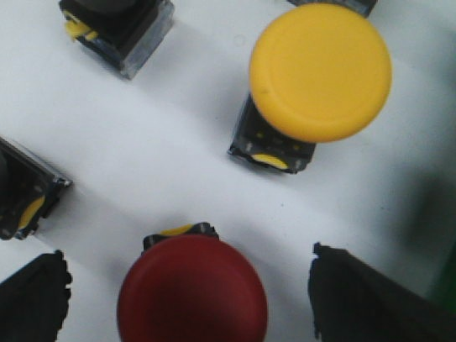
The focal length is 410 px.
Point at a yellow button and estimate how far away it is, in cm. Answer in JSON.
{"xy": [320, 75], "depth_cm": 11.2}
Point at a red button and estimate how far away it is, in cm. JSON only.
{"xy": [193, 304], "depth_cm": 10.5}
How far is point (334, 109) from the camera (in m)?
0.111
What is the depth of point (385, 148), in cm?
18.7
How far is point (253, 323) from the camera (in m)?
0.105
